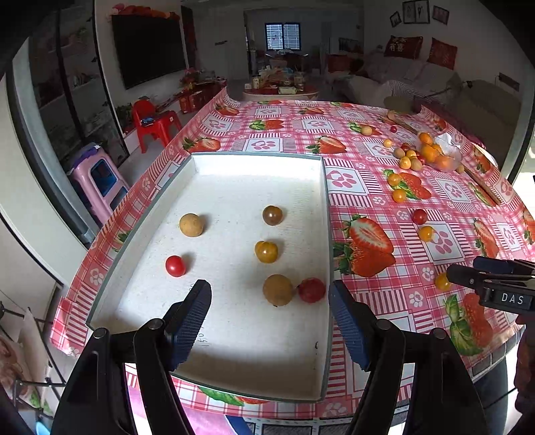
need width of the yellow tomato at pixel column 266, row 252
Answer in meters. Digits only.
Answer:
0.023
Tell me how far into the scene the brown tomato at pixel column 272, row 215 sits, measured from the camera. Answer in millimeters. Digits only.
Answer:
222
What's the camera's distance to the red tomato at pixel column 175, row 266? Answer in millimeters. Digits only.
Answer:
181
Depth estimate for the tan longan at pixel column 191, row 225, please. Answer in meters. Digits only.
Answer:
0.212
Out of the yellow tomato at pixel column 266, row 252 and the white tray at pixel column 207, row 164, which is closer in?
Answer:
yellow tomato
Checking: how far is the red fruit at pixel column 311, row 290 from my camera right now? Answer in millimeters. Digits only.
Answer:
164
